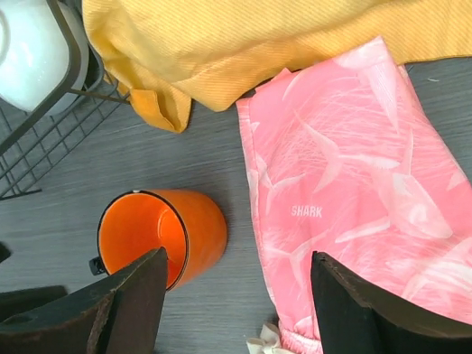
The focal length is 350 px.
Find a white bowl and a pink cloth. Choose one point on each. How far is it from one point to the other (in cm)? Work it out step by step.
White bowl: at (16, 41), depth ≈ 30.8 cm
Pink cloth: at (359, 181), depth ≈ 26.2 cm
Difference across the image ≈ 31.3 cm
Depth difference = 30.8 - 26.2 = 4.6 cm
Straight-line distance = √(difference across the image² + depth difference²) = √(31.3² + 4.6²) = 31.6 cm
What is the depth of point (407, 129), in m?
0.247
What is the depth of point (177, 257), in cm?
36.6
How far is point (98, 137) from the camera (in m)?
0.393
